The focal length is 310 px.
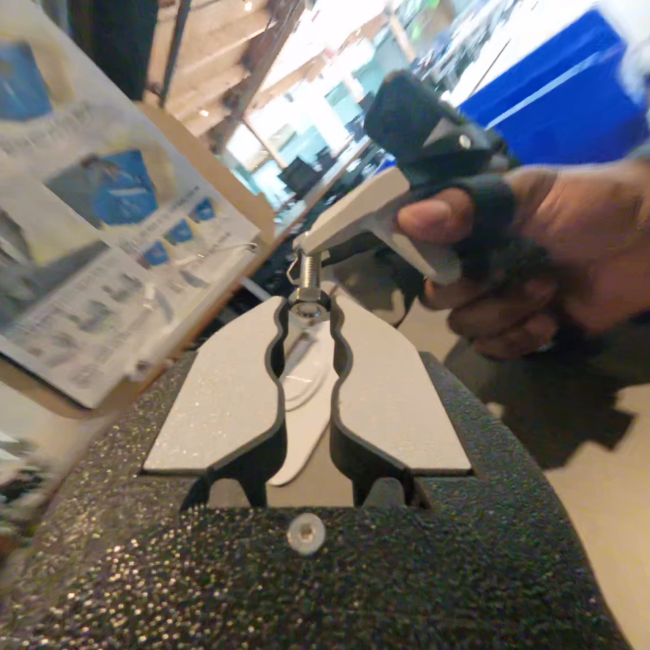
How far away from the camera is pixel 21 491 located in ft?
10.792

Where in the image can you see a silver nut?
(303, 296)

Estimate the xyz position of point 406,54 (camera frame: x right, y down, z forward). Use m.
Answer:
(1.278, -4.296, 4.976)

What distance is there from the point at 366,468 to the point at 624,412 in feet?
0.532

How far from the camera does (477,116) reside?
0.441 m

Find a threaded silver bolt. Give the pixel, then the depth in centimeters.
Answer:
[306,268], 13.9 centimeters

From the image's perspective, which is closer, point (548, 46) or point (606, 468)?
point (606, 468)

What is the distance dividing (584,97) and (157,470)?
355mm

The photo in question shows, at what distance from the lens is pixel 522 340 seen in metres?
0.170

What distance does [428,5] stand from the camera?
4.639 m

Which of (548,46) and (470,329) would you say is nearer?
(470,329)

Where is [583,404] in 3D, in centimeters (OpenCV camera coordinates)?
(13.7, 4.3, 17.0)

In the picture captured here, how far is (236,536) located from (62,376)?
1.094 feet

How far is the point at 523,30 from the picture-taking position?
1170mm

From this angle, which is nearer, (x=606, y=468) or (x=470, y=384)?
(x=606, y=468)

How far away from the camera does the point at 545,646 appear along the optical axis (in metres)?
0.040

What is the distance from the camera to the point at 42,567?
46mm

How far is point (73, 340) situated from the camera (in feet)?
0.949

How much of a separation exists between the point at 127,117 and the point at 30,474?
16.838ft

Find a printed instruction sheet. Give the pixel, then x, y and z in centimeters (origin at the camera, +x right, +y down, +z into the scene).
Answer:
(84, 219), at (-25.6, -11.2, 31.2)
